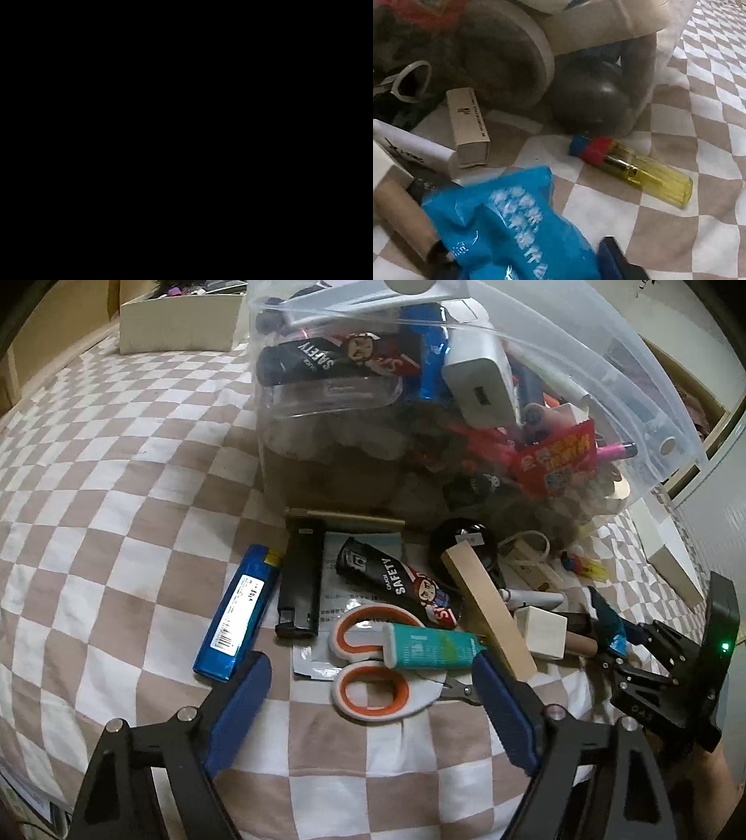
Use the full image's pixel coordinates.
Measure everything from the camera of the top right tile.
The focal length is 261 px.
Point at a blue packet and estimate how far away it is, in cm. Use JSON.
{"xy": [513, 248], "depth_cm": 9.8}
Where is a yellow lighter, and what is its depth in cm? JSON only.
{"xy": [643, 168], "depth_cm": 15.8}
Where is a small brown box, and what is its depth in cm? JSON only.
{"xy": [469, 126], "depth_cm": 15.4}
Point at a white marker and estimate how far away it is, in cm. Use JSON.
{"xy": [408, 147], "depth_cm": 14.2}
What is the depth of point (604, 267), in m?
0.109
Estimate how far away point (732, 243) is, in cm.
13.4
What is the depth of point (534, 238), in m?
0.101
